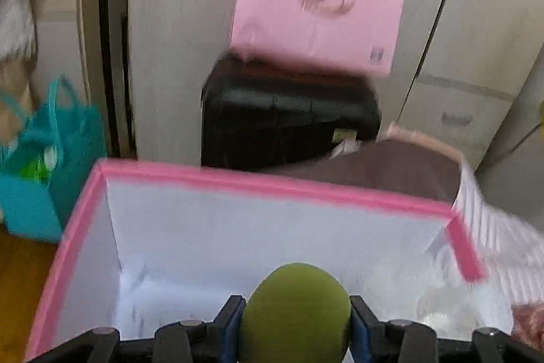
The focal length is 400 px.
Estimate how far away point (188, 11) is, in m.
0.77
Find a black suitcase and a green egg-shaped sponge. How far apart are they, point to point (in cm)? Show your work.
Black suitcase: at (267, 116), depth: about 74.0 cm
Green egg-shaped sponge: at (294, 325), depth: about 11.8 cm
Difference across the image: about 21.9 cm
Depth difference = 74.0 - 11.8 = 62.2 cm
Total distance = sqrt(difference across the image^2 + depth difference^2) = sqrt(21.9^2 + 62.2^2) = 65.9 cm
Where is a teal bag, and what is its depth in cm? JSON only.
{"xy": [40, 206], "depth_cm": 70.9}
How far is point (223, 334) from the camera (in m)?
0.11
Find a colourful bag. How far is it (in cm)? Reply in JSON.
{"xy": [318, 1], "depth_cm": 67.4}
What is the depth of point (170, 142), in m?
1.04
